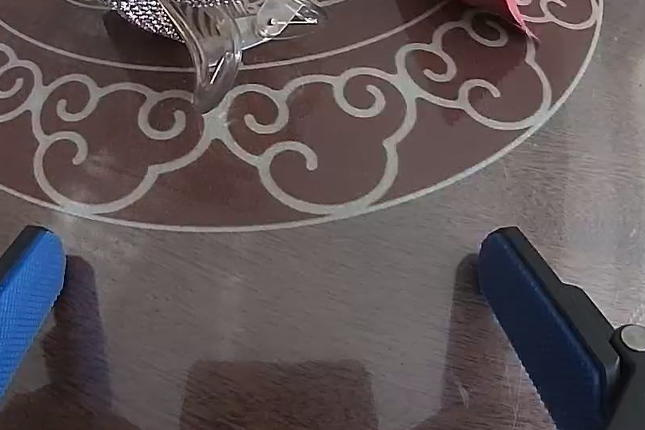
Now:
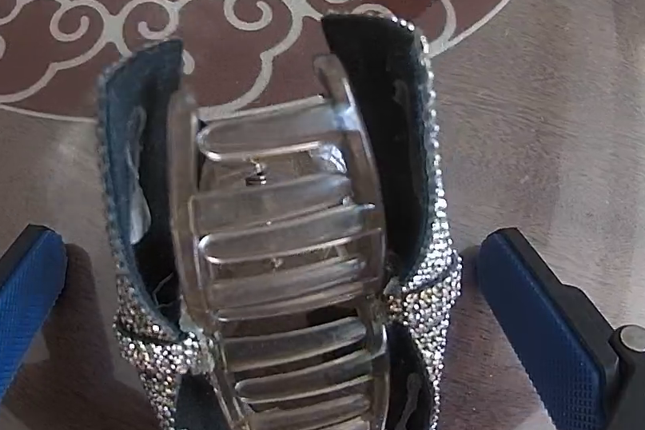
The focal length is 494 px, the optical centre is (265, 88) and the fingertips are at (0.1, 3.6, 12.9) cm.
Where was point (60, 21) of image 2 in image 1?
[149, 117]
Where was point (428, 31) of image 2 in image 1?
[531, 103]
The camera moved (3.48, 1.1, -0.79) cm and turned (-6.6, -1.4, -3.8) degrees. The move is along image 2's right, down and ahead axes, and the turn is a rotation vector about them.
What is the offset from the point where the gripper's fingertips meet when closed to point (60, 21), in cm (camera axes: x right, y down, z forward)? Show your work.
Match in image 1: (149, 117)
Lens distortion: too large to triangulate
Depth ≈ 14.2 cm
Right of the camera ≈ -6.3 cm
Down from the camera ≈ -2.1 cm
From the fingertips = (right, down, depth) - fingertips = (-6.3, -2.1, 14.2) - (0.1, 3.6, 12.9) = (-6.4, -5.7, 1.3) cm
Would closing now pinch that exact spot? no
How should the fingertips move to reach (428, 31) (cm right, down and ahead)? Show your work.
Match in image 1: (531, 103)
Lens distortion: too large to triangulate
Depth ≈ 13.9 cm
Right of the camera ≈ 4.8 cm
Down from the camera ≈ -1.7 cm
From the fingertips = (right, down, depth) - fingertips = (4.8, -1.7, 13.9) - (0.1, 3.6, 12.9) = (4.7, -5.3, 1.0) cm
Would closing now pinch that exact spot? no
